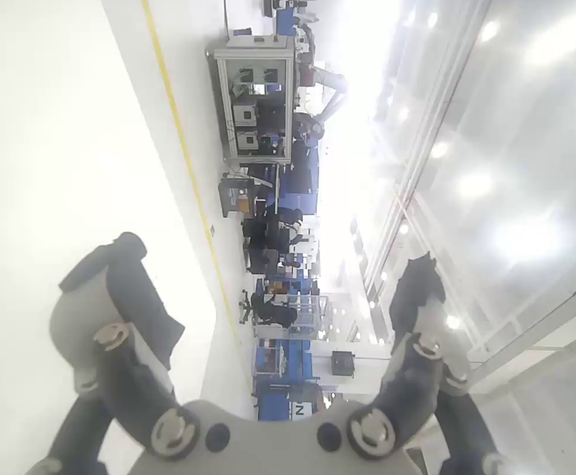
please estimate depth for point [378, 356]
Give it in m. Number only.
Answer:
6.6
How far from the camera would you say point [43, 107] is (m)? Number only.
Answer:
0.3
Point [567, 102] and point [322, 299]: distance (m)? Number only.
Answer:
5.7
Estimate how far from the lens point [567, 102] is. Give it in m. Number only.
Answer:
3.7
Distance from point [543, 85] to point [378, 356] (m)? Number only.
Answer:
6.0
